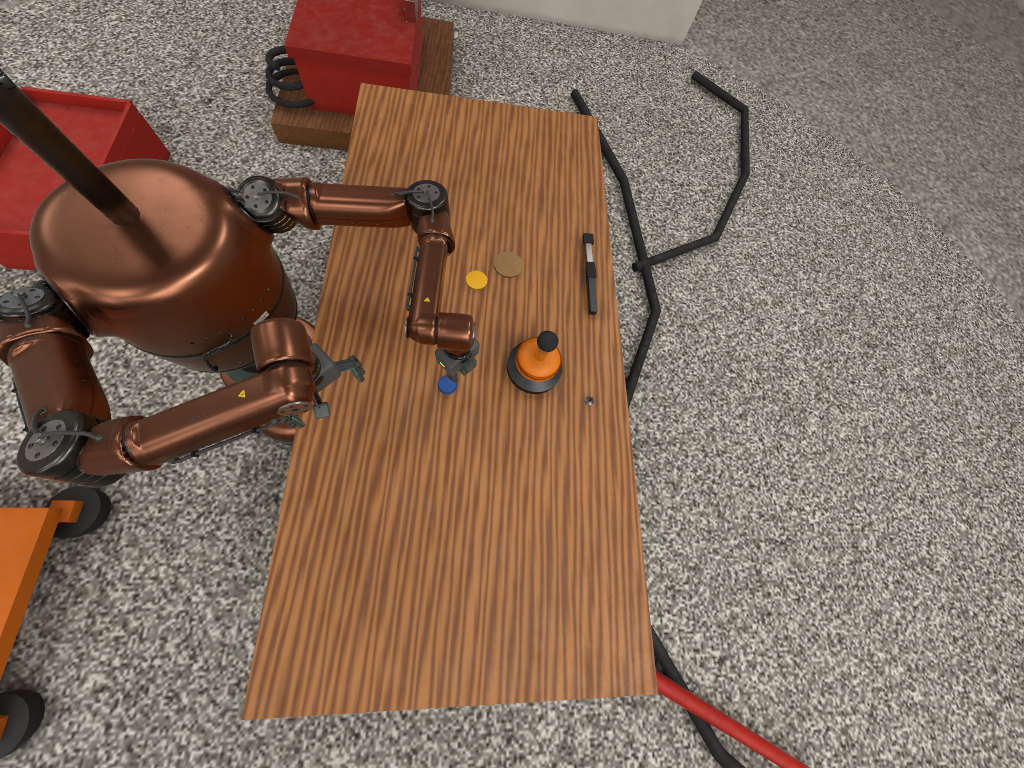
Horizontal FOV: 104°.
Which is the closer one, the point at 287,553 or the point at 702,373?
the point at 287,553

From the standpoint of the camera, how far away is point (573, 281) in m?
1.359

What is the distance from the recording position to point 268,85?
2349 mm

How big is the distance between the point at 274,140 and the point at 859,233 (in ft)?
13.243

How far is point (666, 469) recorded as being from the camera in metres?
2.075

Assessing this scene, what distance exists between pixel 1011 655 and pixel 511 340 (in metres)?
3.032

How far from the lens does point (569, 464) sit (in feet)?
3.743

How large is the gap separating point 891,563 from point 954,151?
12.211 feet

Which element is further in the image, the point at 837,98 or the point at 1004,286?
the point at 837,98

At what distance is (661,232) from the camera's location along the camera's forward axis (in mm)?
2629

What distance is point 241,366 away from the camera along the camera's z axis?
1150 millimetres

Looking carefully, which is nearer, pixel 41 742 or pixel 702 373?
pixel 41 742

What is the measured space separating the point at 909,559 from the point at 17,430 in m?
4.311

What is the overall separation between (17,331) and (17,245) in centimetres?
181.1

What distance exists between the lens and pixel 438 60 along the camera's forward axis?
2691 mm

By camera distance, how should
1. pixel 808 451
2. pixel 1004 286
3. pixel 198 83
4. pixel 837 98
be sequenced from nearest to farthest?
1. pixel 808 451
2. pixel 198 83
3. pixel 1004 286
4. pixel 837 98

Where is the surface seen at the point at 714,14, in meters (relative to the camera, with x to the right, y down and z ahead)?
(1.843, -3.362, 3.616)

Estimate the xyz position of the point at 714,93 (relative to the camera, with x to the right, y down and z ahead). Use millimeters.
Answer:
(1616, -2319, 3172)

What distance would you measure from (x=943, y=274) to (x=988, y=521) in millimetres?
1751

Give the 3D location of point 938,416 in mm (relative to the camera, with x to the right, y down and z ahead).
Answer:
(2624, 200, 2445)

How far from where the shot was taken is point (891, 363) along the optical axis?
253.3 cm

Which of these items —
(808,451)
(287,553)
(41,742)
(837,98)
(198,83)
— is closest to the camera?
(287,553)

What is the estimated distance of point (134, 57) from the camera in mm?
2491
